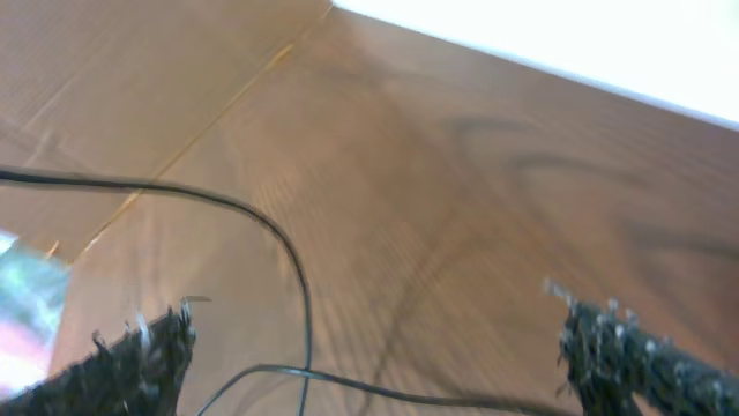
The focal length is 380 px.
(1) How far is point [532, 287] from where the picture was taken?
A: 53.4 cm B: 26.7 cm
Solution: B
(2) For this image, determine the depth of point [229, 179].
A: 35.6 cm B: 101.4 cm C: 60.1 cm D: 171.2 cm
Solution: C
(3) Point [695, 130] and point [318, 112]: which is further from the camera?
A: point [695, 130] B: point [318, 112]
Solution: B
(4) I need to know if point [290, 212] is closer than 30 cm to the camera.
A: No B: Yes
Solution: A
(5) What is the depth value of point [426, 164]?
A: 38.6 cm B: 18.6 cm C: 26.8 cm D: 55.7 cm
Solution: A
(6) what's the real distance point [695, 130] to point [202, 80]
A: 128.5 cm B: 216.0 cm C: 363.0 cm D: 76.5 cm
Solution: D
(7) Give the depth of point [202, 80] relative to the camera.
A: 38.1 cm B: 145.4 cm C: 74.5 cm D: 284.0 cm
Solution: C
